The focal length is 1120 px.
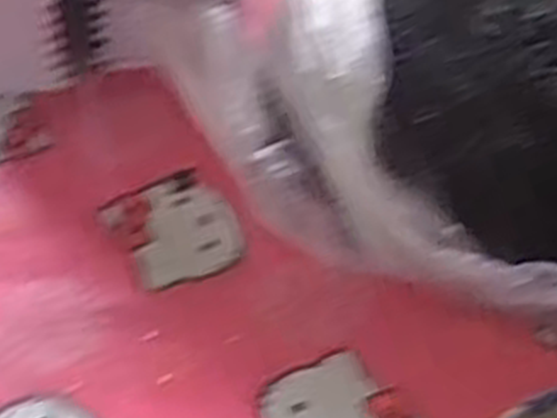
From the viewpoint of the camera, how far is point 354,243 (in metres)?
0.632

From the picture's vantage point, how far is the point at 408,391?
1.957 ft

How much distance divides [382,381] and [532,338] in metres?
0.085

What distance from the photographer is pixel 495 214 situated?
606mm

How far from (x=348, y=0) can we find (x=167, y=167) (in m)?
0.146

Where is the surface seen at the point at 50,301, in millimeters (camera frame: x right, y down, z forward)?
(-129, 52, 628)

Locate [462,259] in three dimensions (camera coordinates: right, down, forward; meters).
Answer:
(0.096, 0.027, 0.593)

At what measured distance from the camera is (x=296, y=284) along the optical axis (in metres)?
0.640

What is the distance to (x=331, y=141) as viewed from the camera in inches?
24.59

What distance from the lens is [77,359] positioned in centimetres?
60.0

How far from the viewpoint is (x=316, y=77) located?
2.100 ft

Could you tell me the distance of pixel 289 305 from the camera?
62.9cm

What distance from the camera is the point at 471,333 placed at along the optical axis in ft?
1.999

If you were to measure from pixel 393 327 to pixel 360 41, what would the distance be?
161mm

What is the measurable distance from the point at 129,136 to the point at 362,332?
0.204m

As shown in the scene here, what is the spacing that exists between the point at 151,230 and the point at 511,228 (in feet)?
0.678

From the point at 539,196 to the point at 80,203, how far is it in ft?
0.870

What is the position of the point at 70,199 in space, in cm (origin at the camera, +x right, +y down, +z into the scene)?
(-12.6, -0.6, 67.5)
